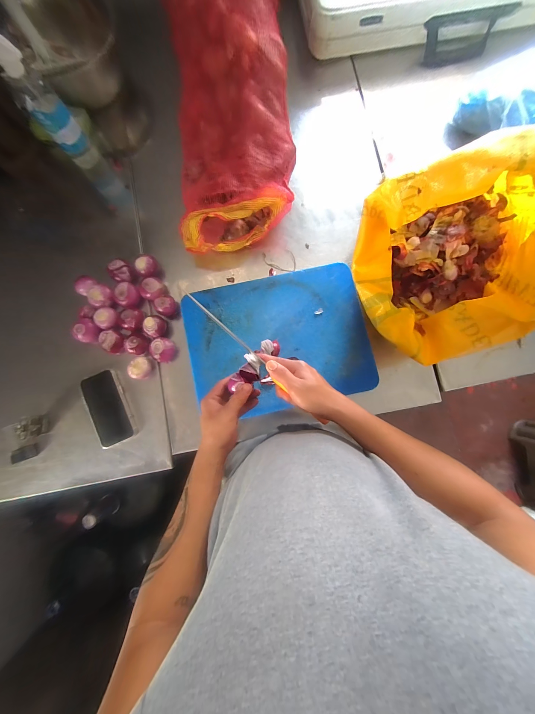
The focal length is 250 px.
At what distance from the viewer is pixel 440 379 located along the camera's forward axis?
0.571m

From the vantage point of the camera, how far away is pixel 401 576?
0.171 m

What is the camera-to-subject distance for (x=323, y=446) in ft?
1.121

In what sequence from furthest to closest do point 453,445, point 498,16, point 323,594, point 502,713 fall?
point 453,445 > point 498,16 > point 323,594 > point 502,713

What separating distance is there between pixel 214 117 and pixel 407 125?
479 mm

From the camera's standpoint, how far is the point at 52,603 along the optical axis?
801 millimetres

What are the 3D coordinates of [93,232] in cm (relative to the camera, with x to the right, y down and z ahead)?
(-40.5, -29.1, 58.7)

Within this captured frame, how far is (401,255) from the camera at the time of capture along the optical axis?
45.7 centimetres

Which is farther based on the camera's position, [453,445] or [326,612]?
[453,445]

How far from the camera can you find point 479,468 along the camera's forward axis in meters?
1.283

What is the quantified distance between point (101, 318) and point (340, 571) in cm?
60.3

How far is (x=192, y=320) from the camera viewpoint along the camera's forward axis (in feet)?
1.829

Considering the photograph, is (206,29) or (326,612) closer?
(326,612)

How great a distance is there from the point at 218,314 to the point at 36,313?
0.473m

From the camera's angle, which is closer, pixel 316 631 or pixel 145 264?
pixel 316 631

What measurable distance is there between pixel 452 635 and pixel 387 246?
0.475m

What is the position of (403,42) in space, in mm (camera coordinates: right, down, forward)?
(331, -767, 614)

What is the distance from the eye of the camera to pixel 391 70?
644 millimetres

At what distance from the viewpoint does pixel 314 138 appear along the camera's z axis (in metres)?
0.634

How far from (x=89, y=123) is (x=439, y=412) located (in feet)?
5.571

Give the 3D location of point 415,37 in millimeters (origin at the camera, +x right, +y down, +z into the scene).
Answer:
(358, -772, 608)

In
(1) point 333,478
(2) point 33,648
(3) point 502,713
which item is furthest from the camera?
(2) point 33,648

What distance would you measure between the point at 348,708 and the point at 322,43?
1060 millimetres
